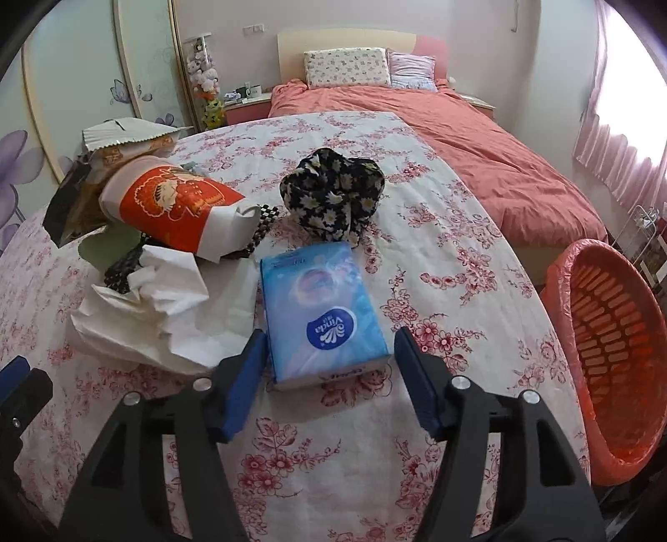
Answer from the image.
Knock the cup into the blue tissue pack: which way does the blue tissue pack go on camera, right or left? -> right
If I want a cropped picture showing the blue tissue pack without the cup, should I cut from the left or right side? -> left
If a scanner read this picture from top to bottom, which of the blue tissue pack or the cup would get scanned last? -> the blue tissue pack
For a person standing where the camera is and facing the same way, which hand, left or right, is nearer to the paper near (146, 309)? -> left
